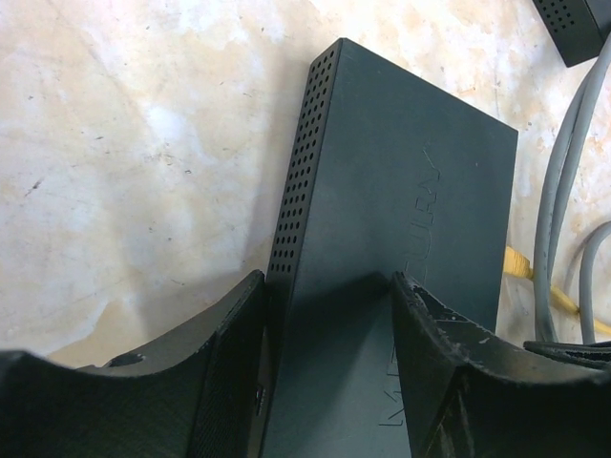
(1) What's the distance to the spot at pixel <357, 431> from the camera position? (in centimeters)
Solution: 13.8 cm
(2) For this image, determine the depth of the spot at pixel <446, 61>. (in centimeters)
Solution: 20.4 cm
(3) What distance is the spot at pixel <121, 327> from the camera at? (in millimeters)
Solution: 135 mm
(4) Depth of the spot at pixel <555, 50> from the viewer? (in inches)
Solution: 9.7 in
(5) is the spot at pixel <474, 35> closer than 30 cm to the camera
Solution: yes
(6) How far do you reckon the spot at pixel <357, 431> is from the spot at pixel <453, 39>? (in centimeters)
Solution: 18.9 cm
